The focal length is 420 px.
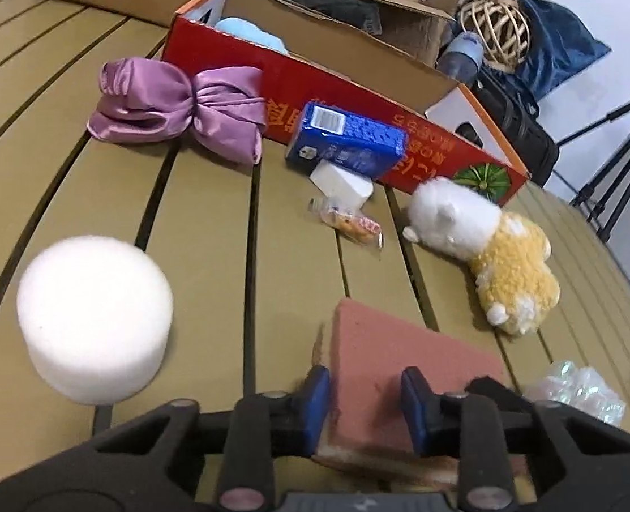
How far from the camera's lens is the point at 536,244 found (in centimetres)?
28.1

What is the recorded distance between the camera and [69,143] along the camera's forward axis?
22.6 cm

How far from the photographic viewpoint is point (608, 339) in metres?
0.366

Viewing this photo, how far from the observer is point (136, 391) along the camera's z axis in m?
0.147

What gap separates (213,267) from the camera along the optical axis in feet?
0.696

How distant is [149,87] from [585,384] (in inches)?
11.92

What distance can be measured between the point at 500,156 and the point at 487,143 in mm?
32

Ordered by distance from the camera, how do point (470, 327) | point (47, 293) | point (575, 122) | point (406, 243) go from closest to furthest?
point (47, 293) → point (470, 327) → point (406, 243) → point (575, 122)

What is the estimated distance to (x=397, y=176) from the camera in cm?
35.0

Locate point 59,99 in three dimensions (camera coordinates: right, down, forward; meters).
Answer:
(-0.187, -0.112, 0.249)

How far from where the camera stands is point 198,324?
185 mm

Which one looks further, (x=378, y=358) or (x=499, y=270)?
(x=499, y=270)

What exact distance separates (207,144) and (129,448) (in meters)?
0.213

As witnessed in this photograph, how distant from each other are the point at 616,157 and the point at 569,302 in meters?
0.839

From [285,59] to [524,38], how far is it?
0.818 meters

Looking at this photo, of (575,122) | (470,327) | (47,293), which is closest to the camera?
(47,293)

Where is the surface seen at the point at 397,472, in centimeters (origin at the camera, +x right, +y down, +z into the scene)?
(3.0, 8.4, 14.8)

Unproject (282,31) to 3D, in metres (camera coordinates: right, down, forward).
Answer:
(-0.046, -0.270, 0.459)

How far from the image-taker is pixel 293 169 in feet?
1.017

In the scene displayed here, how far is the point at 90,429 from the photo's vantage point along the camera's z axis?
130mm

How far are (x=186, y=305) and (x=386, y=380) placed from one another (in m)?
0.096

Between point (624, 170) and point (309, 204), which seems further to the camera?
point (624, 170)

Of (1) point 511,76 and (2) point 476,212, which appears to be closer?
(2) point 476,212
